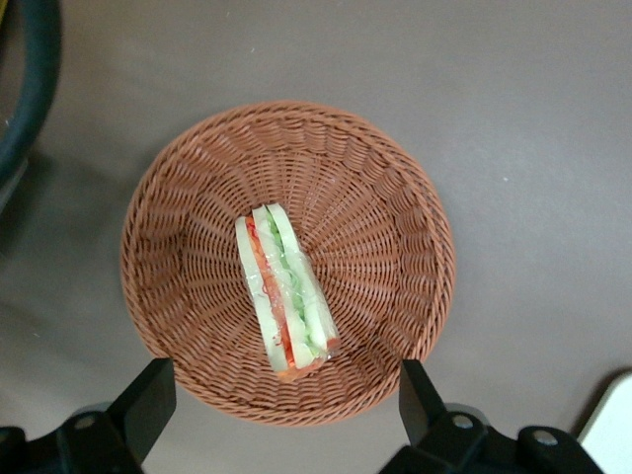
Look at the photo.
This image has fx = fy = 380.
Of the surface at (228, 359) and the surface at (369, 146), the surface at (228, 359) is lower.
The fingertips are 22.4 centimeters off the tabletop.
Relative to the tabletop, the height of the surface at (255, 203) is 1.5 centimeters.
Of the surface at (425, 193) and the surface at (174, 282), the surface at (174, 282) is lower.
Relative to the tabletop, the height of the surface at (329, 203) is 1.6 centimeters.
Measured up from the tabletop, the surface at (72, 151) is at 0.0 centimeters.
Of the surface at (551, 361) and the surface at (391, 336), the surface at (551, 361) is lower.
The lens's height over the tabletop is 37.5 centimeters.
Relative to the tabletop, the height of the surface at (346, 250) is 1.9 centimeters.
